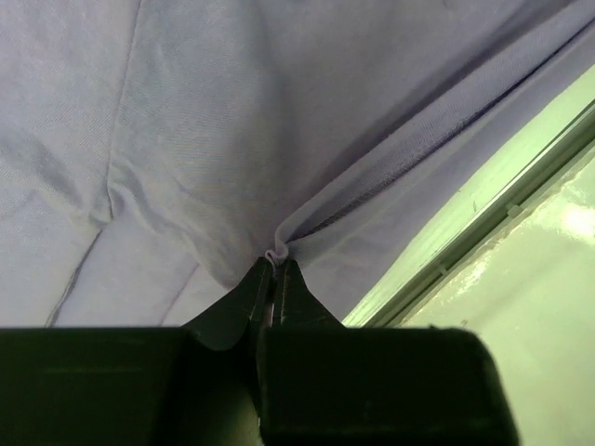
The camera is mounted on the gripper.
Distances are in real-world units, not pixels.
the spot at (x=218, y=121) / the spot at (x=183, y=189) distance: 0.036m
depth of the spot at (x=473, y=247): 0.231m
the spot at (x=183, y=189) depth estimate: 0.168m
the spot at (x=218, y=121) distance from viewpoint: 0.154m
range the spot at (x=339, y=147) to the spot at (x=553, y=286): 0.212m
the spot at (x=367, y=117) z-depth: 0.161m
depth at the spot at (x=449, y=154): 0.173m
